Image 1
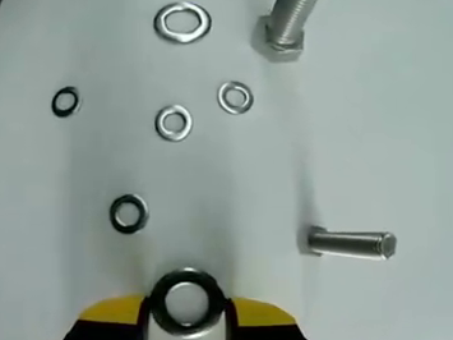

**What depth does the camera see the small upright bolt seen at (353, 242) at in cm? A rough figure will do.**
10

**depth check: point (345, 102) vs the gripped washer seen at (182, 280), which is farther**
point (345, 102)

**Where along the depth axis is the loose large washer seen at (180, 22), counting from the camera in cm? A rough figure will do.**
15

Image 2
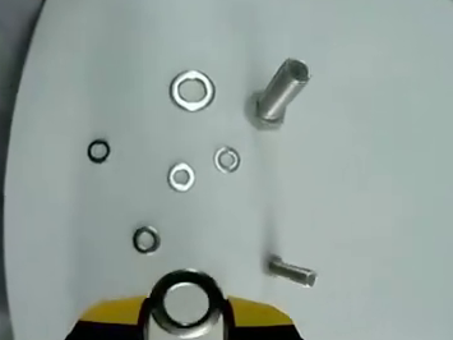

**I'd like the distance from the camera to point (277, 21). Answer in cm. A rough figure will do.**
25

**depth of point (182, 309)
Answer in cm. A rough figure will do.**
17

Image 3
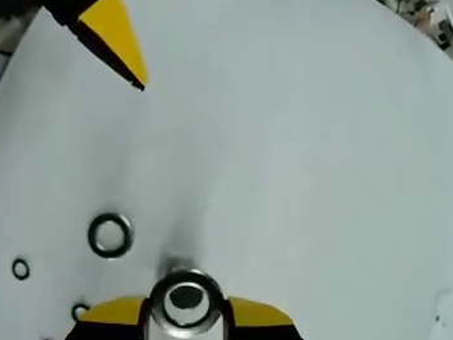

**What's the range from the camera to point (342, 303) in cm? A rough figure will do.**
22

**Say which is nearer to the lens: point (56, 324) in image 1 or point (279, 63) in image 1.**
point (56, 324) in image 1

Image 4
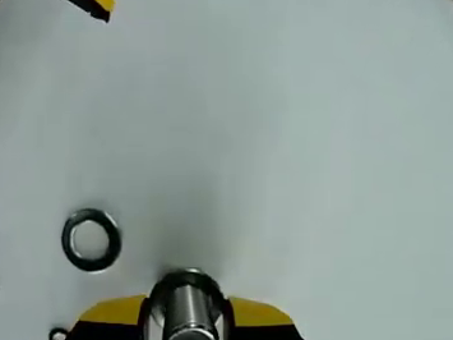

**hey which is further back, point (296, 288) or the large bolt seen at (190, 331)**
point (296, 288)

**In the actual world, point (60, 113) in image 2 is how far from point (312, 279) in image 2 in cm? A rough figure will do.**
22

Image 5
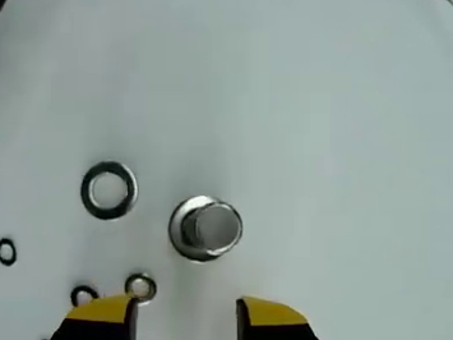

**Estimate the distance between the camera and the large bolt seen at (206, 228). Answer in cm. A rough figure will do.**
9

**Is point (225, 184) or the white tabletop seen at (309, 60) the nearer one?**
point (225, 184)

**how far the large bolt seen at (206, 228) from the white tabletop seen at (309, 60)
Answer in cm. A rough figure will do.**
17

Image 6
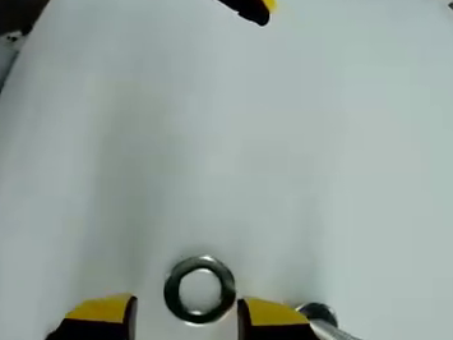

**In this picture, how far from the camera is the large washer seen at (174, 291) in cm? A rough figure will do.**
12

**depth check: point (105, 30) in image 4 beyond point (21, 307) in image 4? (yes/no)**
yes

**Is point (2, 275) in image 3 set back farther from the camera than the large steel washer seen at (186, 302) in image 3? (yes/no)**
yes

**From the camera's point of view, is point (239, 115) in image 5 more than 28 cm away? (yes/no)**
no

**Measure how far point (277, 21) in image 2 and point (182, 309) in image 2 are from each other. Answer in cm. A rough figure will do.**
28

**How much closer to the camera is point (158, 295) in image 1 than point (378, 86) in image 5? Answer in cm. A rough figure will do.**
9

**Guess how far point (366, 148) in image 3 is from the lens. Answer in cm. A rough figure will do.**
26

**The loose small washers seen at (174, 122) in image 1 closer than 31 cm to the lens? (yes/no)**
yes

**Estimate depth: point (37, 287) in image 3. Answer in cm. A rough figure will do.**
16

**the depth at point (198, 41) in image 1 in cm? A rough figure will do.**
15

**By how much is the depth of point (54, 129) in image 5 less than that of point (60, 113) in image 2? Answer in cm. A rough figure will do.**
3

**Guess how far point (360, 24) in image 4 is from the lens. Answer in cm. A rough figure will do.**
19

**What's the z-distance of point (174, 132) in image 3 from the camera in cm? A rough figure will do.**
22

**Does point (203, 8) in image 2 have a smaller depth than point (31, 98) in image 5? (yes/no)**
no

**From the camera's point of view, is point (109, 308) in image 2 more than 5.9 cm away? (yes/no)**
yes

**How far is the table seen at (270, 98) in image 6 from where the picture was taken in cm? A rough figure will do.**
16

